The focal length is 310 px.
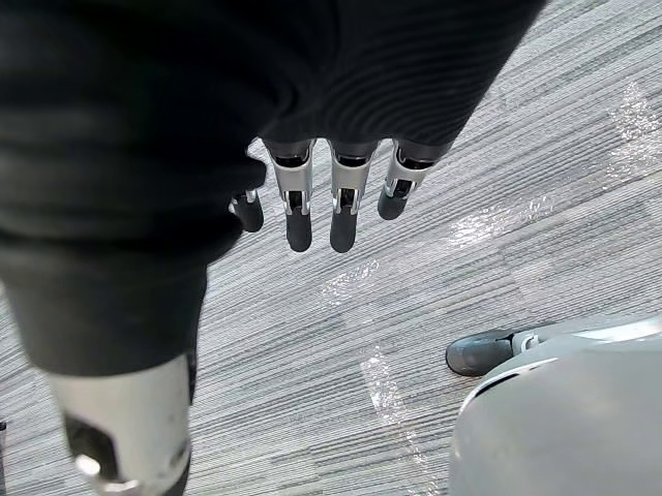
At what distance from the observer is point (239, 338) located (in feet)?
2.244

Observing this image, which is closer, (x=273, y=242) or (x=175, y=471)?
(x=175, y=471)

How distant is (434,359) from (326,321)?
0.206 metres

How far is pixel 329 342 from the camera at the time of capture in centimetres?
60.4

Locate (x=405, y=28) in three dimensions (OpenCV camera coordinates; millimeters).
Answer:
(13, -36, 48)

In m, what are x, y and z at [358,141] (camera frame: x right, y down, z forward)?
(0.009, -0.030, 0.079)

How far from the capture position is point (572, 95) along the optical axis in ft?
1.685

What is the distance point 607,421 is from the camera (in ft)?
0.439

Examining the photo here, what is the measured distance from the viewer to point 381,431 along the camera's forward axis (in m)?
0.547

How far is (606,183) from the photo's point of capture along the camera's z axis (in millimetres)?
479

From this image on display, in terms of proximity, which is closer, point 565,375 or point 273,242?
point 565,375

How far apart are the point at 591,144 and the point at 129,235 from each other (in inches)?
26.27

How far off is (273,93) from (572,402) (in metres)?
0.181

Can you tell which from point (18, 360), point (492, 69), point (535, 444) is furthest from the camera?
point (18, 360)

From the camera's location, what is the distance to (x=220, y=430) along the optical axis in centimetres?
67.5

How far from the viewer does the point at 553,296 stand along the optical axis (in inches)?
19.01

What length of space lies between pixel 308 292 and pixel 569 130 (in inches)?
20.83

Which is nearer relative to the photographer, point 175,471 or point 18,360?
point 175,471

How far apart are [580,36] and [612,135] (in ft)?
0.620

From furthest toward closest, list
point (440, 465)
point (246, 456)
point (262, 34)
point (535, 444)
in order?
point (246, 456)
point (440, 465)
point (535, 444)
point (262, 34)

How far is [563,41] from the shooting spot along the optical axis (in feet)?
1.735

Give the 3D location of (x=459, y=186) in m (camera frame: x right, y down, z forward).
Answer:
(0.244, -0.132, 0.554)

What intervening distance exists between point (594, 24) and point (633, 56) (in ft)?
0.283
